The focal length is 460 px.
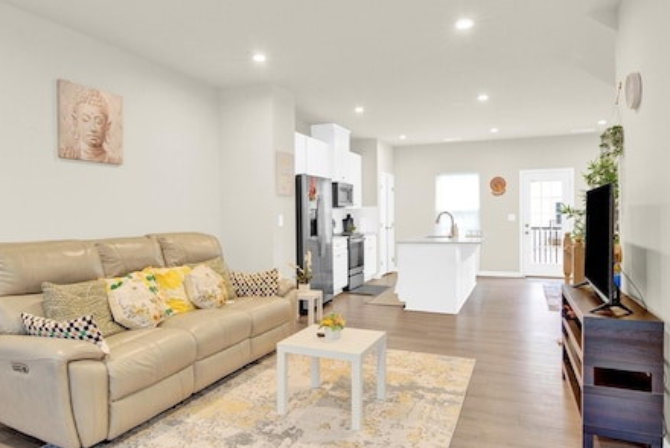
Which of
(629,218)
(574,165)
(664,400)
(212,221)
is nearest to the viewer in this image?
(664,400)

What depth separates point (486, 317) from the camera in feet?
17.9

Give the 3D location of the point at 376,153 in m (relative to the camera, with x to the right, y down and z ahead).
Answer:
(0.78, -1.36, 8.76)

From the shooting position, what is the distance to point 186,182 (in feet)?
15.2

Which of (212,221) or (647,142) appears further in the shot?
(212,221)

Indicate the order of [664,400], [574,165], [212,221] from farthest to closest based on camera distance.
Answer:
1. [574,165]
2. [212,221]
3. [664,400]

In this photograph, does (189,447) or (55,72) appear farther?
(55,72)

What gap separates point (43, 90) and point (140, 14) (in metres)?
0.92

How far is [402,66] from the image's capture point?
454 cm

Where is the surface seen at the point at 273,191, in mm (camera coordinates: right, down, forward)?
(-692, -365, 4998)

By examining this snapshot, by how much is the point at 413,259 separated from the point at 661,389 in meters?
3.58

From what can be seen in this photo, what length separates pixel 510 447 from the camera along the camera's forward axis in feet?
8.12

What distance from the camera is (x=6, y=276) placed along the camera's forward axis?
259 centimetres

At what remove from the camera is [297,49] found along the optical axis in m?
4.01

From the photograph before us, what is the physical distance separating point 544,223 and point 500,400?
6703 mm

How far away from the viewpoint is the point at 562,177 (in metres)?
8.83

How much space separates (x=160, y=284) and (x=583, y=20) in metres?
3.80

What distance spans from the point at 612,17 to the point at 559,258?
247 inches

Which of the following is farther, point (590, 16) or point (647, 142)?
point (590, 16)

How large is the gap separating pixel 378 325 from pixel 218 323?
2.29m

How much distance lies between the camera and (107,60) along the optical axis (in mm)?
3726

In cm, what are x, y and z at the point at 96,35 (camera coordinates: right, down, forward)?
(-194, -153, 356)

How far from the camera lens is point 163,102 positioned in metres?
4.35
